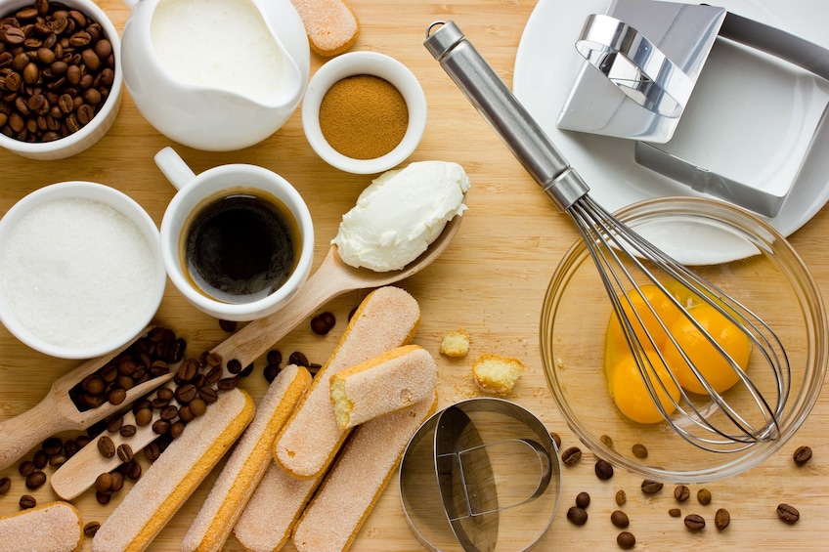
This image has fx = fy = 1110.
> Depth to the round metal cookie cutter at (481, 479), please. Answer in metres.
0.549 metres.
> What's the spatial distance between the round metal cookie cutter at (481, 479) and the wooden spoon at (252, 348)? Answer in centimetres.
13.1 centimetres.
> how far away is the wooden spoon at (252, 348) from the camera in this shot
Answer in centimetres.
55.2 centimetres.
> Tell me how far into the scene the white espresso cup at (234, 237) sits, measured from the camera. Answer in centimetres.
54.7 centimetres.
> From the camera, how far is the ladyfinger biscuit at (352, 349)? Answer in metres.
0.547 metres.
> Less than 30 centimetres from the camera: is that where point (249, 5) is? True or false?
False.
